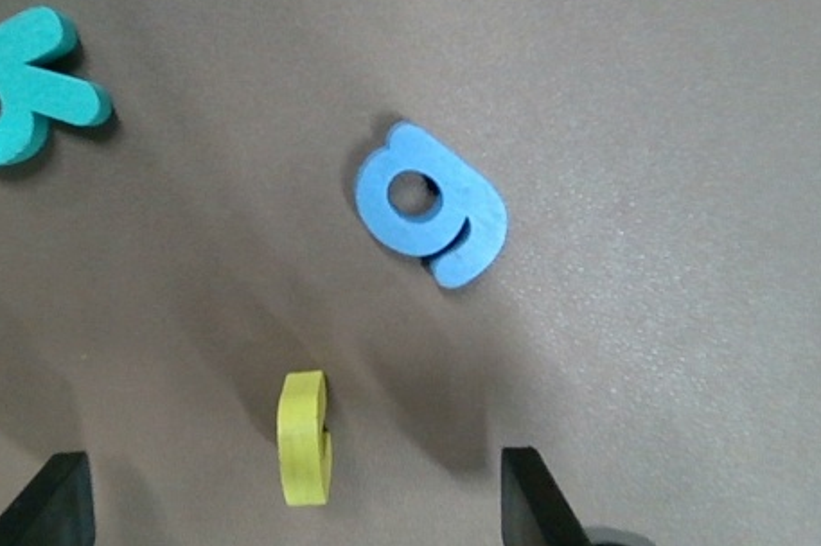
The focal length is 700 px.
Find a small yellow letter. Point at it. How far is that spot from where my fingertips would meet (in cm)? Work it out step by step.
Where the fingertips would meet: at (297, 458), depth ~ 16.4 cm
Small yellow letter: at (306, 439), depth ~ 13.4 cm
Forward = object depth - fingertip depth = 13.4 - 16.4 = -3.0 cm
Right of the fingertips ~ 0.4 cm
Down from the fingertips ~ -1.5 cm
Distance = sqrt(forward**2 + right**2 + down**2) = sqrt((-3.0)**2 + 0.4**2 + (-1.5)**2) = 3.4 cm
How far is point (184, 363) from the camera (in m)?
0.16
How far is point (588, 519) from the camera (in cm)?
15.9
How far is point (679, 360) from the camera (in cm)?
15.3
